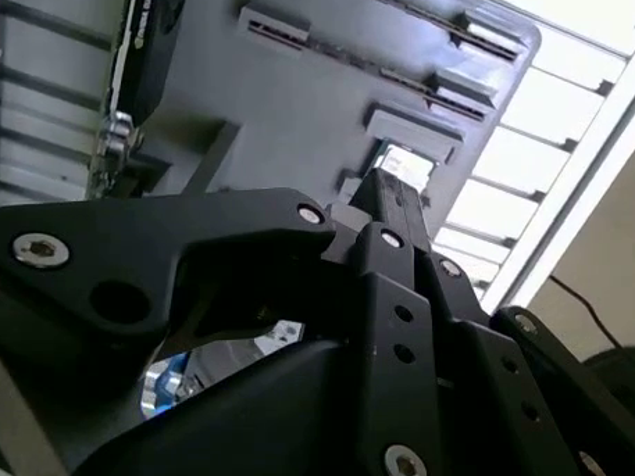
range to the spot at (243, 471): 63 millimeters.
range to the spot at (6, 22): 318 millimeters.
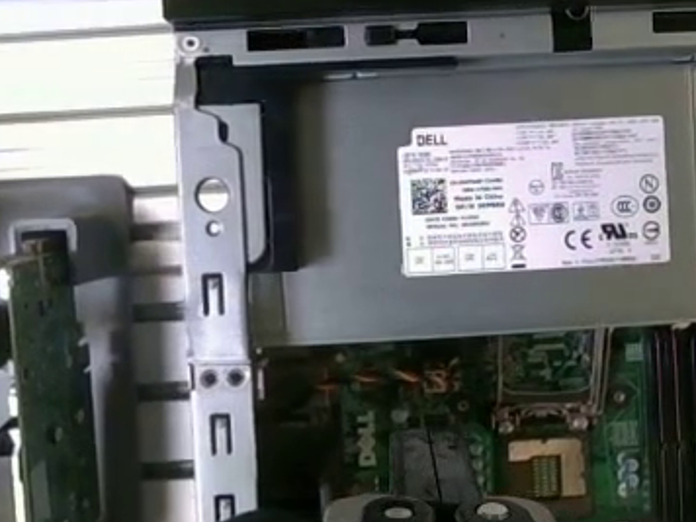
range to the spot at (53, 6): 374 millimeters.
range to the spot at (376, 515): 119 millimeters.
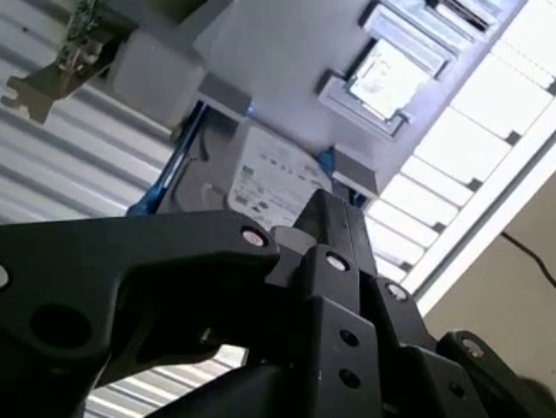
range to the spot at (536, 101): 350 millimeters.
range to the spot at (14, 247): 78 millimeters.
